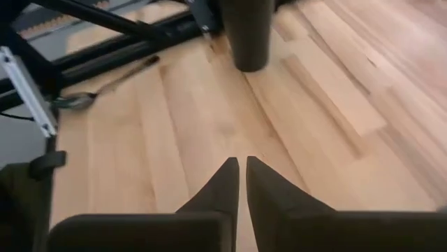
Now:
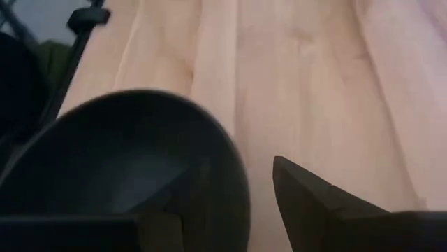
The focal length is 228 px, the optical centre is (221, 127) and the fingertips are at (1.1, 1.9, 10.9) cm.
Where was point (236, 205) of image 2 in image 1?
out of view
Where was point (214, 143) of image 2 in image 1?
out of view
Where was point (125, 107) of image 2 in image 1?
out of view
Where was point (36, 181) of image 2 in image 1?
out of view
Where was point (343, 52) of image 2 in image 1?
[257, 135]
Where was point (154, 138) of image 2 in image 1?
out of view
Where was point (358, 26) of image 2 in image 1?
[264, 112]
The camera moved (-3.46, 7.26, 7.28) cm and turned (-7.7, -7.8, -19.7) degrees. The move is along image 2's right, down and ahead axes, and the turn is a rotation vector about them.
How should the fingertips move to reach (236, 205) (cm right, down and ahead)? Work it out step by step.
Match in image 1: out of view, so can't triangulate
Depth by eye: about 13.5 cm
Right of the camera = (x - centre x) * depth / focal length = (236 - 221) * 13.5 / 228 = 0.9 cm
Down from the camera = (y - centre y) * depth / focal length = (205 - 127) * 13.5 / 228 = 4.6 cm
From the fingertips = (right, down, depth) - fingertips = (0.9, 4.6, 13.5) - (1.1, 1.9, 10.9) = (-0.2, 2.7, 2.6) cm
Between the fingers? no
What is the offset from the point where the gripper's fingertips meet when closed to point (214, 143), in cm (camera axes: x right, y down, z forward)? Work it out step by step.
Match in image 1: out of view, so can't triangulate
Depth by eye: about 15.1 cm
Right of the camera = (x - centre x) * depth / focal length = (214 - 221) * 15.1 / 228 = -0.5 cm
Down from the camera = (y - centre y) * depth / focal length = (143 - 127) * 15.1 / 228 = 1.1 cm
From the fingertips = (right, down, depth) - fingertips = (-0.5, 1.1, 15.1) - (1.1, 1.9, 10.9) = (-1.6, -0.8, 4.2) cm
Between the fingers? no
